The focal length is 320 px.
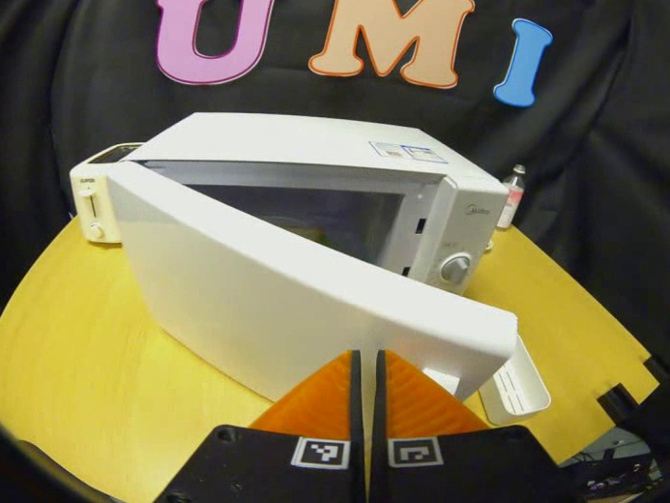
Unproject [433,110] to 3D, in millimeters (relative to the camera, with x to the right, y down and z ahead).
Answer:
(224, -370, 621)

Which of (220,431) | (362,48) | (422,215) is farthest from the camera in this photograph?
(362,48)

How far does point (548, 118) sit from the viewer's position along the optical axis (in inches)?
22.96

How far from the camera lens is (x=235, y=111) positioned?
599 mm

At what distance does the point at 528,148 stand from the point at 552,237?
412 mm

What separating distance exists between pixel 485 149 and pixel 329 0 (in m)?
0.568

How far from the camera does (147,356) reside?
1.047ft

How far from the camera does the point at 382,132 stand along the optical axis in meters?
0.412

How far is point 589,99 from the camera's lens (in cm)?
53.6

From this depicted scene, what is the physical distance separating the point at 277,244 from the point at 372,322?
0.213 feet

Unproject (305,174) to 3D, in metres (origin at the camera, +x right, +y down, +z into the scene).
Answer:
(-0.028, -0.079, 0.272)

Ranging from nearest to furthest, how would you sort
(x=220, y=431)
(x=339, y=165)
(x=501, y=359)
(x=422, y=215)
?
(x=220, y=431) → (x=501, y=359) → (x=339, y=165) → (x=422, y=215)

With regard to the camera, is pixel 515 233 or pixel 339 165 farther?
pixel 515 233

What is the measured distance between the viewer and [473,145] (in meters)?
0.683

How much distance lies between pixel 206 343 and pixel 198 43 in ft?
2.229

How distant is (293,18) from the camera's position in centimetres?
46.5

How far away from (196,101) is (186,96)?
33 millimetres

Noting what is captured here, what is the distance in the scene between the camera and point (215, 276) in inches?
7.10

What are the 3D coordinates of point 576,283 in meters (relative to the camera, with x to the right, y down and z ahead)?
(0.502, 0.092, 0.502)

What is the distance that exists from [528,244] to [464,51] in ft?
1.798

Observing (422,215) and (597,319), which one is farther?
(597,319)

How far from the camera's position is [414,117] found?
631 mm
